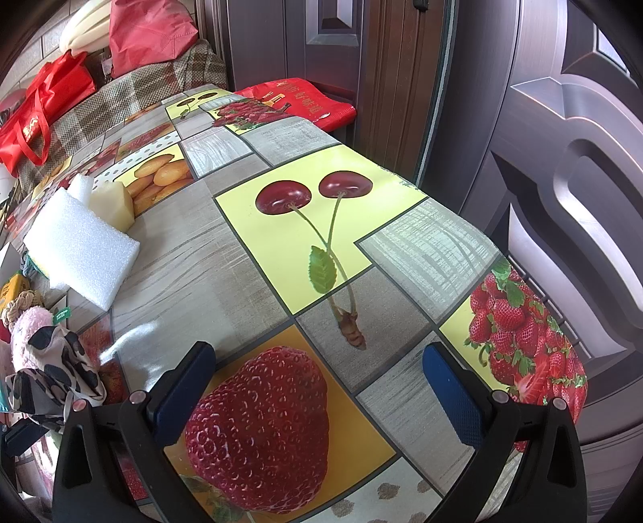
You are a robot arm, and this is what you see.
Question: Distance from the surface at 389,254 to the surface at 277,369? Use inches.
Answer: 3.4

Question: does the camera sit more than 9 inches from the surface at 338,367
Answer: No

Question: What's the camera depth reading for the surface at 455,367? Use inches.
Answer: 3.2

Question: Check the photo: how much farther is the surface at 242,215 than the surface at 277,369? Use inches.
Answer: 2.3

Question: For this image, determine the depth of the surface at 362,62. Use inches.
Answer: 14.9

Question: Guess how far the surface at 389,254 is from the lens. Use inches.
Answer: 5.4

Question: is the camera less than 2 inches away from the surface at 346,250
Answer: No

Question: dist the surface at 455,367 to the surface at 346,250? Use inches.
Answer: 3.4

